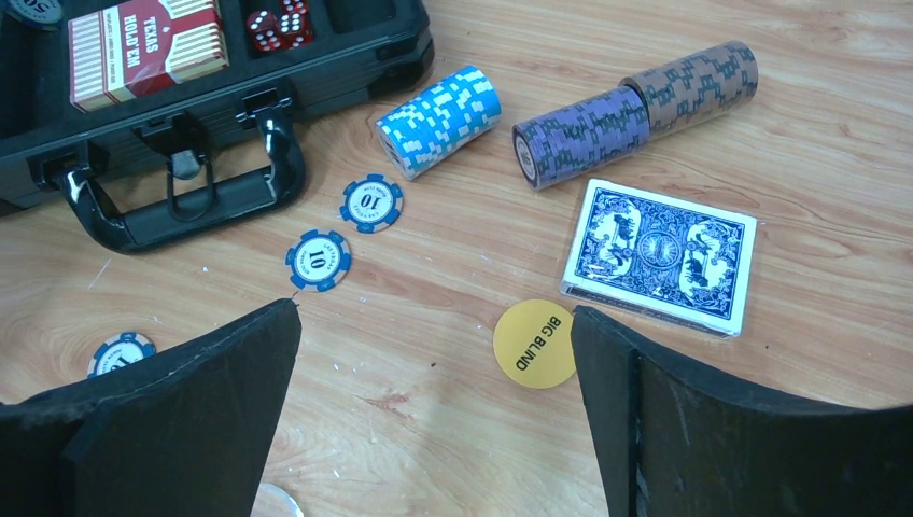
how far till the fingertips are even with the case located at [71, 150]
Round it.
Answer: about 14 cm
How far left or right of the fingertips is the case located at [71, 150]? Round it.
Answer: left 22 cm
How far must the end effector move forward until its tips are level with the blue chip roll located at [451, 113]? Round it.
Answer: about 15 cm
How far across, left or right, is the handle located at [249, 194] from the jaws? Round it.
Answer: left 12 cm
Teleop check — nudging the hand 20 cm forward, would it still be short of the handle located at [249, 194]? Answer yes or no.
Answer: no
